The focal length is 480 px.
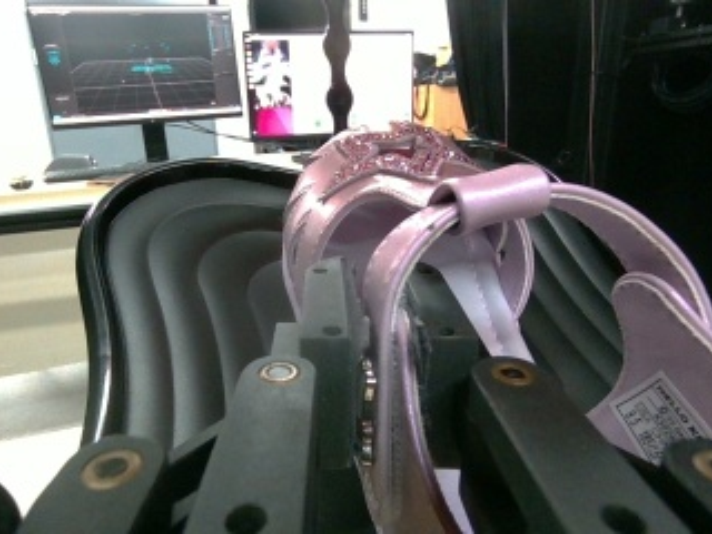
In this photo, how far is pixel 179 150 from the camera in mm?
1677

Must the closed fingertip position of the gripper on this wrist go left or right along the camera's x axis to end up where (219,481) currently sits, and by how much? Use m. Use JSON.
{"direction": "left", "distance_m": 0.017}

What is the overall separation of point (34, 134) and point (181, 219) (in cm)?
362.5

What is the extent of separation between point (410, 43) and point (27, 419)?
1.764m

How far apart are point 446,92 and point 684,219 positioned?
9.506 feet

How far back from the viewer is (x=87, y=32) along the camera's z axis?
140.1 cm

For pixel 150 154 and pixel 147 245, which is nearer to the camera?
pixel 147 245

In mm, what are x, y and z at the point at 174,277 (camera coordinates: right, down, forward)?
(-87, 5, 225)

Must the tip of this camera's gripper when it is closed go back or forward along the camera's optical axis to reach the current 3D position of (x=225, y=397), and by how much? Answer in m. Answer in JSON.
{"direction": "forward", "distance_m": 0.070}

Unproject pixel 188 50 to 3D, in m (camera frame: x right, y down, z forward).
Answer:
(-0.537, -0.691, 1.498)

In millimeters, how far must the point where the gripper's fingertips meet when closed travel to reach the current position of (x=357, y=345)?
30

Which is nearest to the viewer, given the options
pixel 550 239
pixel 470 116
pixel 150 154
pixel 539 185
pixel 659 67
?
pixel 539 185

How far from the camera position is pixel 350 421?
0.080m

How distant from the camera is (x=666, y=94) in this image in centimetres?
126.9

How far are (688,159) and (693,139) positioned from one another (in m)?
0.050

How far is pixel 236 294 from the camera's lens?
22.4 centimetres

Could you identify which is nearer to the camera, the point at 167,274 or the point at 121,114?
the point at 167,274

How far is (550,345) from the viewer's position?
23.0cm

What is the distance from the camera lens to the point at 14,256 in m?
1.151

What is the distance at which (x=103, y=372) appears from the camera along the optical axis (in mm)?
176

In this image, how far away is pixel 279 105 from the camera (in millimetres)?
1622

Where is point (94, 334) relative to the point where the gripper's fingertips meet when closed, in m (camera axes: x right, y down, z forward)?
(-0.107, 0.020, 0.073)

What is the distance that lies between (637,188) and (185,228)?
1.464m

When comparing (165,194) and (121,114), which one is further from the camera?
(121,114)

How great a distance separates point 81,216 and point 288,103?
2.902 ft

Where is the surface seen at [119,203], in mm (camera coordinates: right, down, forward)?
(-125, -33, 247)

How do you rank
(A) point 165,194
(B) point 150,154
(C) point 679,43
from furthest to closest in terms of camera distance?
(B) point 150,154 → (C) point 679,43 → (A) point 165,194
